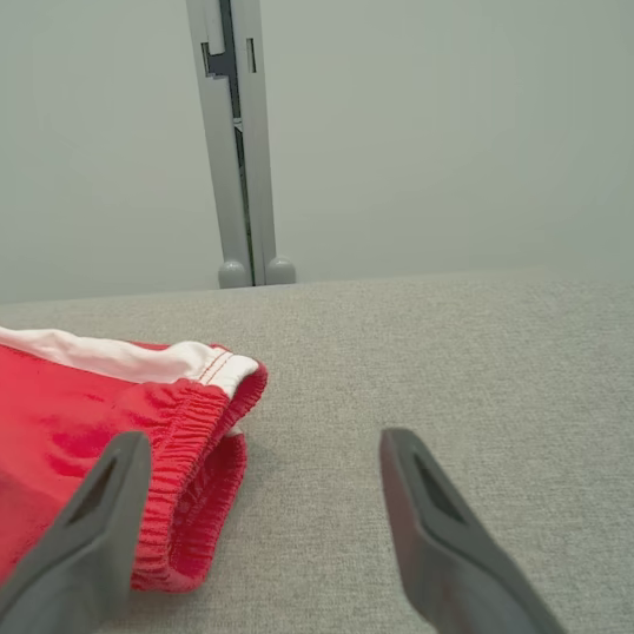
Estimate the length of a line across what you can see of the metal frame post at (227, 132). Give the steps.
True span ≈ 7.8 cm
Opposite edges: (205, 135), (267, 127)
Apparent span = √((267 − 205)² + (135 − 127)²) = 63 px
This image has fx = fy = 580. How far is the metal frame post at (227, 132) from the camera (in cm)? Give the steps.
Depth = focal length × true span / apparent span = 580 × 7.8 / 63 = 71.8 cm
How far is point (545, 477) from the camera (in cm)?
25.6
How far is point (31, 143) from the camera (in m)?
0.74
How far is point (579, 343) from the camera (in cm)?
34.0
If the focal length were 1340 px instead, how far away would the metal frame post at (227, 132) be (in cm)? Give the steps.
Depth = focal length × true span / apparent span = 1340 × 7.8 / 63 = 165.9 cm
